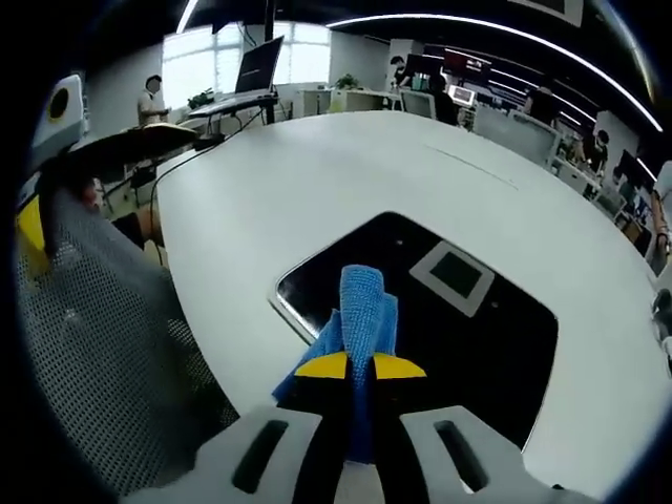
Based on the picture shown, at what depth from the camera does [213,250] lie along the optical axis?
0.193 meters

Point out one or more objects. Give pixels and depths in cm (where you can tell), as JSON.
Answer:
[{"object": "mirror", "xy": [471, 326]}, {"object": "cloth", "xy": [360, 316], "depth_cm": 11.2}, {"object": "bench", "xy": [282, 189], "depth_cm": 28.1}]

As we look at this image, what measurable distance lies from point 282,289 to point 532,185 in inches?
25.43

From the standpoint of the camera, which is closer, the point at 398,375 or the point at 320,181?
the point at 398,375

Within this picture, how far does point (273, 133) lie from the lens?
0.526m

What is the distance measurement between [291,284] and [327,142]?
396 millimetres

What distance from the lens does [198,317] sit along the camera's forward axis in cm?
14.0

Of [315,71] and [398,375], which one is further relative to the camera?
[315,71]

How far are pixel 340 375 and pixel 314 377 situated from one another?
10 millimetres

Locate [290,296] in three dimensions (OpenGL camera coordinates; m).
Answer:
(-0.043, -0.031, -0.157)

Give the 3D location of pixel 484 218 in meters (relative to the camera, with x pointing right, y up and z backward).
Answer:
(0.186, 0.048, -0.259)

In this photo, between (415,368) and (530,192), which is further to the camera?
(530,192)

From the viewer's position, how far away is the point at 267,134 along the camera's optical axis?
522 mm

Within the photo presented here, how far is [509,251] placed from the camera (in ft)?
0.701

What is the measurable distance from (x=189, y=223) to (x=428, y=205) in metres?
0.309

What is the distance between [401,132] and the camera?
1.924 feet

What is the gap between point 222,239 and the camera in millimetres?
204

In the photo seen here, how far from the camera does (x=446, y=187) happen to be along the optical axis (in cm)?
31.6
